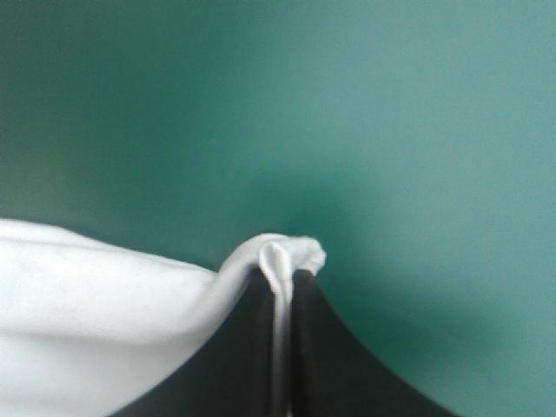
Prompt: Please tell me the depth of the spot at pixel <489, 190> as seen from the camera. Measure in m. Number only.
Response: 0.117

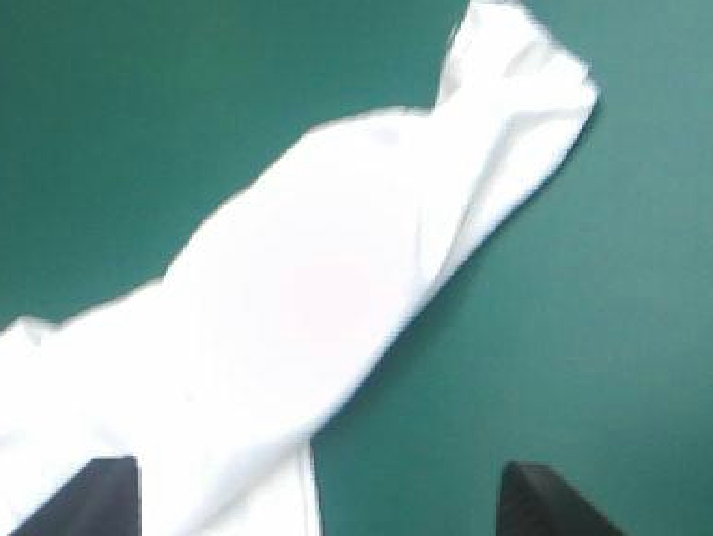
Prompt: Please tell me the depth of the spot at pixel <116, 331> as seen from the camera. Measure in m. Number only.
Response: 0.336

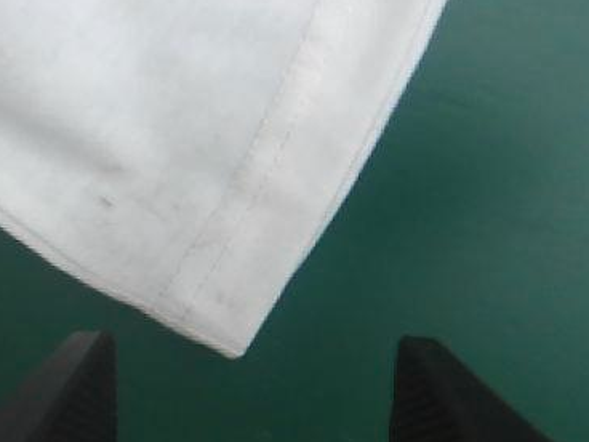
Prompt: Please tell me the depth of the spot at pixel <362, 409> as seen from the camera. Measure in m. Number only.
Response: 0.184

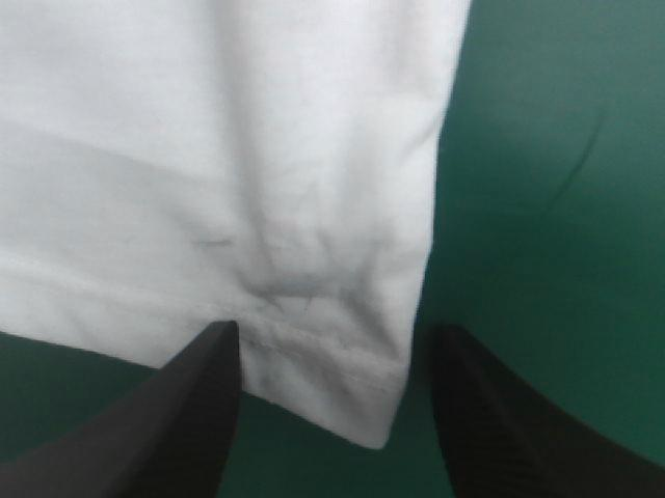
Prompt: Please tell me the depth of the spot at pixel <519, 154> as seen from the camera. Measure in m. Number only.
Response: 0.097

